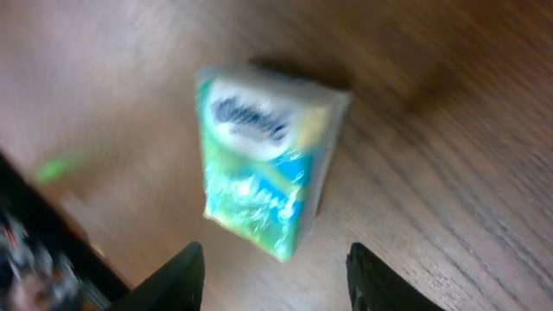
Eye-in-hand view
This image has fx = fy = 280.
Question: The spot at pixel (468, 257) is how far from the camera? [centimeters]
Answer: 11.5

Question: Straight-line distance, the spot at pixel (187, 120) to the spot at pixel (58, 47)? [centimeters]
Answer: 11.4

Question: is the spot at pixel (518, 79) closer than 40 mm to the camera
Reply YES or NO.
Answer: NO

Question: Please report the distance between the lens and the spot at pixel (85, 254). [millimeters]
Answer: 323

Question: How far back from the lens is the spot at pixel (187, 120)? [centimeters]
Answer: 15.8

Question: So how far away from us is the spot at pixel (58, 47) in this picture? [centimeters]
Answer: 18.7

